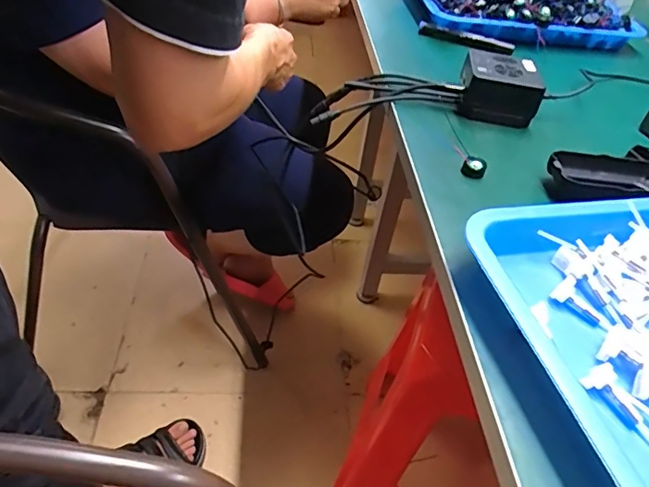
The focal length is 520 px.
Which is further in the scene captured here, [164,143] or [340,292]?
[340,292]

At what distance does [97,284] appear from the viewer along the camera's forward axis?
1343mm

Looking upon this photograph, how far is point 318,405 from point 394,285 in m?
0.374

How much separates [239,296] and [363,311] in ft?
1.105

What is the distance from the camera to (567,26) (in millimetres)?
736

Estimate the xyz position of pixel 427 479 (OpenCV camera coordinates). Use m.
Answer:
(0.209, 0.480, 1.051)

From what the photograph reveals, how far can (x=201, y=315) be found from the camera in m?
1.332

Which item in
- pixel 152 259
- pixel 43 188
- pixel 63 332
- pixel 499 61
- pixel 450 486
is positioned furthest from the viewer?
pixel 152 259

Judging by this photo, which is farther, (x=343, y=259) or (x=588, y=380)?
(x=343, y=259)

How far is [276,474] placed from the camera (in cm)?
102.2

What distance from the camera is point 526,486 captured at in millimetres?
269

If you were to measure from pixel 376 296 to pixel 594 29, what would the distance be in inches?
31.35

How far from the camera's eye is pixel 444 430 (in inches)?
41.10

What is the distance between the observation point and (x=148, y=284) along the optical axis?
134.9 centimetres

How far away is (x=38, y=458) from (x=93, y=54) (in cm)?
52.4

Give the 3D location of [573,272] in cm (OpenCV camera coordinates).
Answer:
(18.1, 2.1, 37.5)

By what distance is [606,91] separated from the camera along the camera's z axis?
2.118 ft

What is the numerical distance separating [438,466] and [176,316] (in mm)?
726

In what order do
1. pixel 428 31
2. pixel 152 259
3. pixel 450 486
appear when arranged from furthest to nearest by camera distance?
pixel 152 259
pixel 450 486
pixel 428 31

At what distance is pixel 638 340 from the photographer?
330mm

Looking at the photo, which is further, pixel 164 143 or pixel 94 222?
pixel 94 222

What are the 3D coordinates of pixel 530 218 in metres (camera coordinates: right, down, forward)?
(0.154, -0.018, 0.384)

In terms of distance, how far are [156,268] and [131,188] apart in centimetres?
55.3
